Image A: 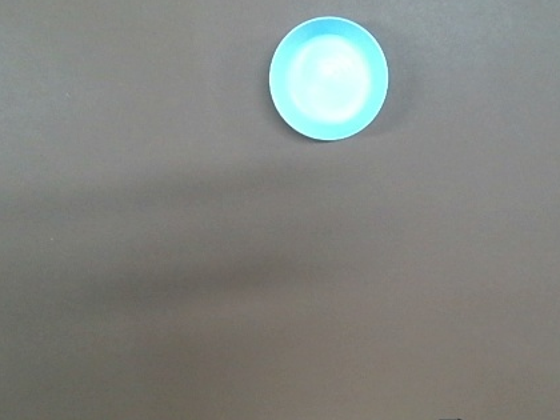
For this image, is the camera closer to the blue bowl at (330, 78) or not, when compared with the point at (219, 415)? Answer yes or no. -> Yes.
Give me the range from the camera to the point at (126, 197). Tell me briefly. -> 61.7 cm.
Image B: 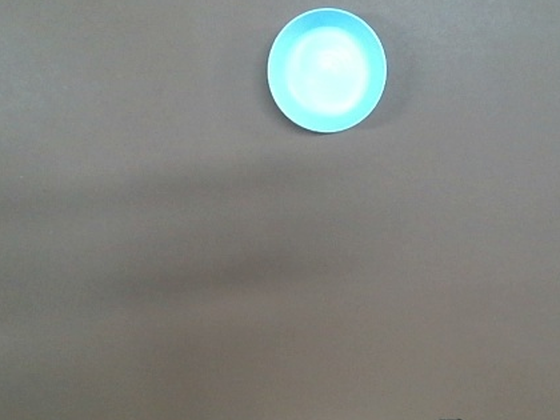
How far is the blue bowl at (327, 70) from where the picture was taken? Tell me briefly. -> Maybe 55.8 cm.
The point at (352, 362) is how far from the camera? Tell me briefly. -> Maybe 63.8 cm.
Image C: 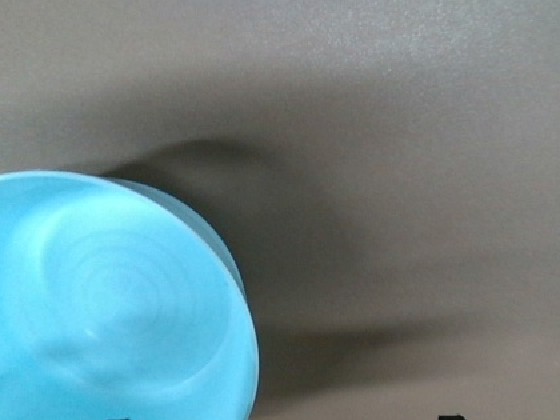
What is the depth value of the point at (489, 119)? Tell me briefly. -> Depth: 18.4 cm.
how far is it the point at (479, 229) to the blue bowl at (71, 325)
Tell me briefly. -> Straight line: 16.9 cm.
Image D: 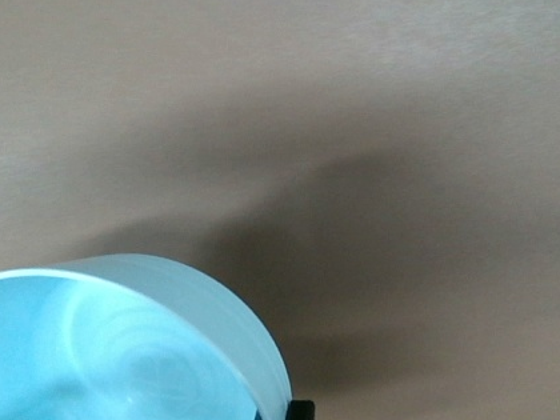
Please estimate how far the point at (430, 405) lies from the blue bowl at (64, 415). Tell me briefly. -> 14.2 cm or so.
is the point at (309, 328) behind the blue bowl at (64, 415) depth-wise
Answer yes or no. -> Yes.
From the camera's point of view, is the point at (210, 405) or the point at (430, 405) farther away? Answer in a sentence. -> My answer is the point at (430, 405).
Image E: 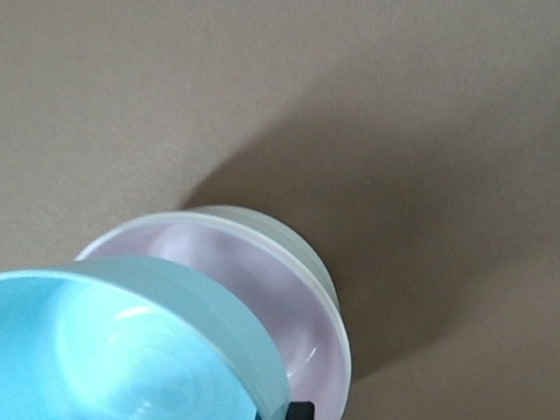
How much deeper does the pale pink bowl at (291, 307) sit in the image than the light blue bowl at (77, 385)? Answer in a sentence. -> The pale pink bowl at (291, 307) is farther by 4.0 cm.
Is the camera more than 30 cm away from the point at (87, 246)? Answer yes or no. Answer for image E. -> No.
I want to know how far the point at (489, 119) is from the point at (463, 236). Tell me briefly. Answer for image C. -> Estimated: 4.5 cm.
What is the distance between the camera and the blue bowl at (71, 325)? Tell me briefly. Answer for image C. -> Around 21.6 cm.
